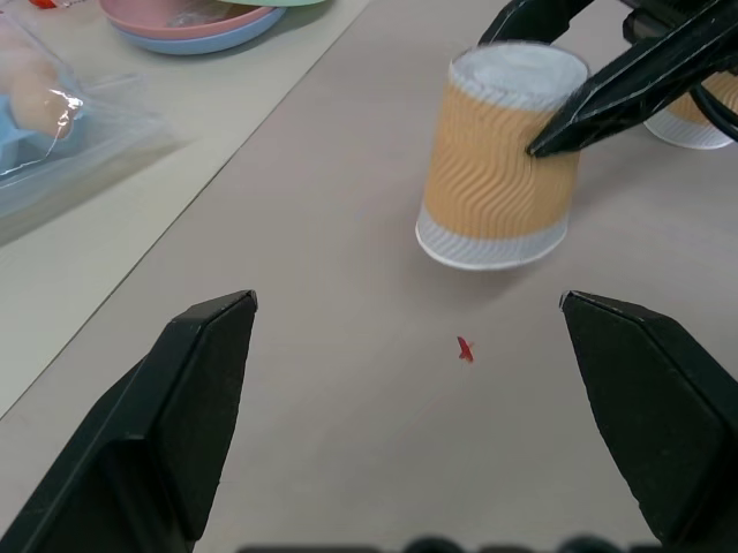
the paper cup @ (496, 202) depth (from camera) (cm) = 20.2
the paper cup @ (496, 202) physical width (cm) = 6.4
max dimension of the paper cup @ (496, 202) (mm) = 103
